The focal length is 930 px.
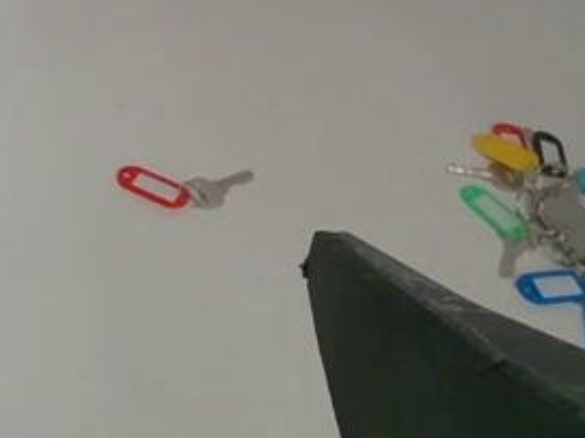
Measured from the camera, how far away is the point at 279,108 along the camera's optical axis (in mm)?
687

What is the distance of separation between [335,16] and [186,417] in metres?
0.413

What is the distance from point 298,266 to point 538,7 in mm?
430

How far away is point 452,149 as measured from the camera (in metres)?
0.715

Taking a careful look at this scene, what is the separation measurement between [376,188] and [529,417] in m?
0.572

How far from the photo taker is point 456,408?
0.351 ft

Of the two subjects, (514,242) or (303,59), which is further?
(303,59)

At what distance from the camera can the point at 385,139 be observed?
0.702 metres

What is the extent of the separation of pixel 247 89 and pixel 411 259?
0.170m

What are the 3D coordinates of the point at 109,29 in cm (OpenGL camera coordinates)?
(-13.7, 14.3, -68.8)

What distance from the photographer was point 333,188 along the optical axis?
25.51 inches

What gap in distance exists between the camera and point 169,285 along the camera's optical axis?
1.791ft

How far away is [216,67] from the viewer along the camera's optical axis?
0.696 m

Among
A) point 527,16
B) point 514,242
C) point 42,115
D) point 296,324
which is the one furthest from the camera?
point 527,16

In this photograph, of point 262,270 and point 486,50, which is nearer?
point 262,270

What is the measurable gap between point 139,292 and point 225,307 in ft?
0.166

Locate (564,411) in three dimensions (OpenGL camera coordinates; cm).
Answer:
(2.2, -1.6, -8.8)

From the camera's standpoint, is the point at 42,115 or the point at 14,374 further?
the point at 42,115

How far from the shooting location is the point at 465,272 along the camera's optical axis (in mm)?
634

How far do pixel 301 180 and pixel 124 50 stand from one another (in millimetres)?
162

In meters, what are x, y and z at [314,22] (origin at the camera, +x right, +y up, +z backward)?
(0.015, 0.160, -0.776)

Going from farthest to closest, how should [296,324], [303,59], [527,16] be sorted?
1. [527,16]
2. [303,59]
3. [296,324]

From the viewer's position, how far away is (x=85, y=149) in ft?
1.950
